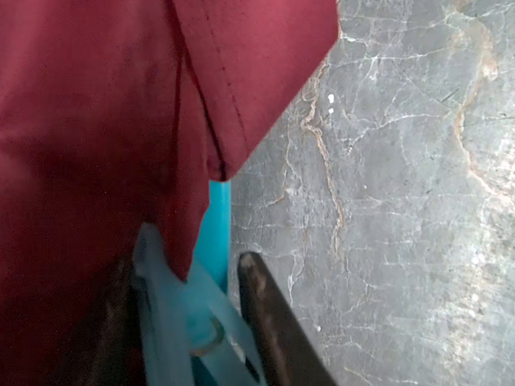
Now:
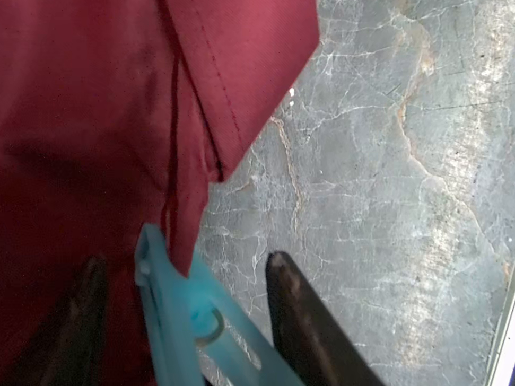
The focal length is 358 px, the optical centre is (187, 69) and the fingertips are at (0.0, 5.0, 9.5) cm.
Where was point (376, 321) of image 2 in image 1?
[430, 356]
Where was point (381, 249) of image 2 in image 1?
[435, 276]
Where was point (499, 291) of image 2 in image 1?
out of view
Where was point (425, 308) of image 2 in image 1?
[490, 346]
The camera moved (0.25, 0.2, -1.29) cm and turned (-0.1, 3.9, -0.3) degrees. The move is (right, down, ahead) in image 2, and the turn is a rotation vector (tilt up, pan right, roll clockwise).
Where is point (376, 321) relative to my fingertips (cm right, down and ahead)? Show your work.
In image 1: (430, 356)
Lens distortion: small
Without the rotation = (430, 356) rotated by (0.1, -3.9, 0.3) degrees = (394, 344)
Shift in y = 344 − 321 = 23 px
Pixels from centre = 344 − 69 = 275 px
Depth = (focal length × move down − pixels from centre × move ahead) ÷ shift = (358 × 0.2 − 275 × (-1.29)) ÷ 23 = (71.6 − (-354.75)) ÷ 23 = 426.35 ÷ 23 = 18.5 cm
Right of the camera ≈ 9.8 cm
Down from the camera ≈ 12.2 cm
From the fingertips = (right, down, depth) − fingertips = (9.8, 12.2, 18.5) − (0.0, 5.0, 9.5) = (9.8, 7.2, 9.0) cm
Is that point where the fingertips would close? no
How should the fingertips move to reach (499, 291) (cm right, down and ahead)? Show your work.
In image 1: out of view, so can't triangulate
Depth by eye ≈ 17.0 cm
Right of the camera ≈ 14.9 cm
Down from the camera ≈ 9.9 cm
From the fingertips = (right, down, depth) − fingertips = (14.9, 9.9, 17.0) − (0.0, 5.0, 9.5) = (14.9, 4.9, 7.5) cm
Is that point where the fingertips would close? no
